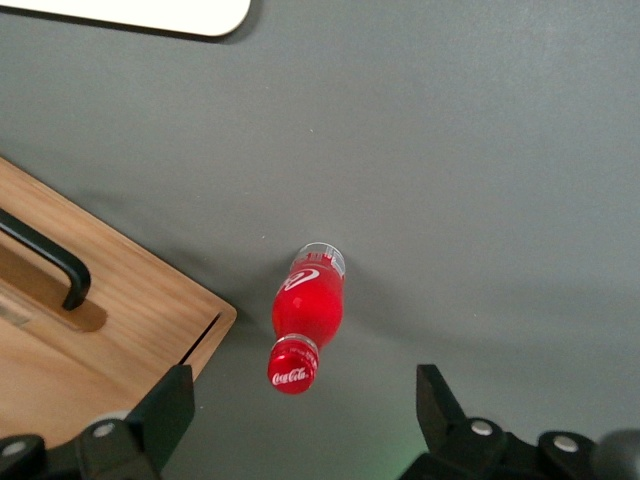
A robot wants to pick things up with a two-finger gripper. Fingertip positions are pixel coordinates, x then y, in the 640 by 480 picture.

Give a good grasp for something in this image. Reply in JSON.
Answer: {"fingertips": [[257, 338], [336, 355]]}

